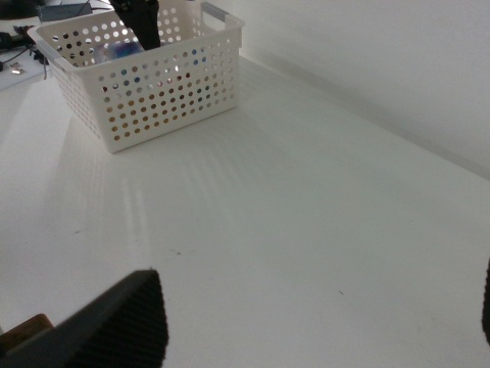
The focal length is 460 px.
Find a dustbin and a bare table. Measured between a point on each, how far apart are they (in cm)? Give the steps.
Dustbin: pixel (156, 83), depth ≈ 66.0 cm
Bare table: pixel (319, 204), depth ≈ 58.8 cm
Difference in the image plane ≈ 28.5 cm
Depth difference = 66.0 − 58.8 = 7.2 cm
Straight-line distance = √(difference in the image plane² + depth difference²) = √(28.5² + 7.2²) = 29.4 cm
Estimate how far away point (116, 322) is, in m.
0.100
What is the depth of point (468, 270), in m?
0.522
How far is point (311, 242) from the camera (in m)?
0.538
